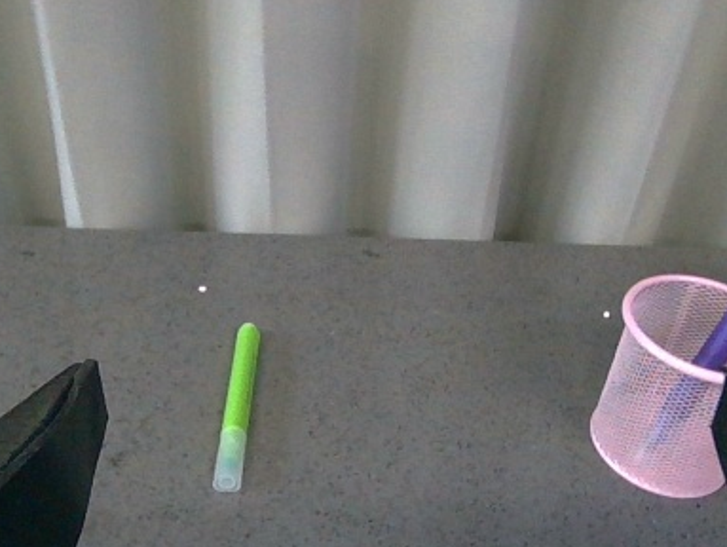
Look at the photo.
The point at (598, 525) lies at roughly 16in from the camera.
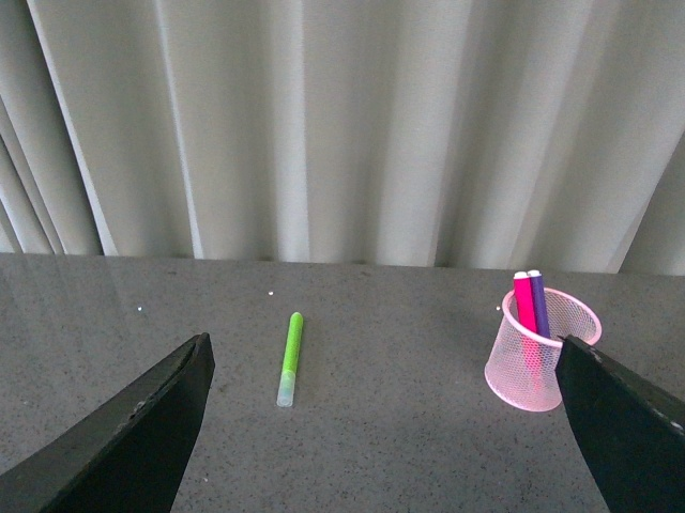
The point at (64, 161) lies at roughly 23in from the camera.
